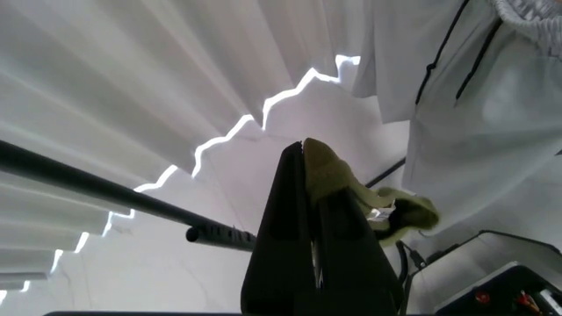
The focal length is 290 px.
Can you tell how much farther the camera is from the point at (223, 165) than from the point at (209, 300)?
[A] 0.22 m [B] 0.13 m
A
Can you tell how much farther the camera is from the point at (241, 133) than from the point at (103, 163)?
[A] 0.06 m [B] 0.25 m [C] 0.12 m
B
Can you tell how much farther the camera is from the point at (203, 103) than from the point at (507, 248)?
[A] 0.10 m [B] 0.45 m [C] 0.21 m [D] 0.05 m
B
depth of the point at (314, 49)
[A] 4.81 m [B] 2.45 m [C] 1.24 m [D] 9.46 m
C
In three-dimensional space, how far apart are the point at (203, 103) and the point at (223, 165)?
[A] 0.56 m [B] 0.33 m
B
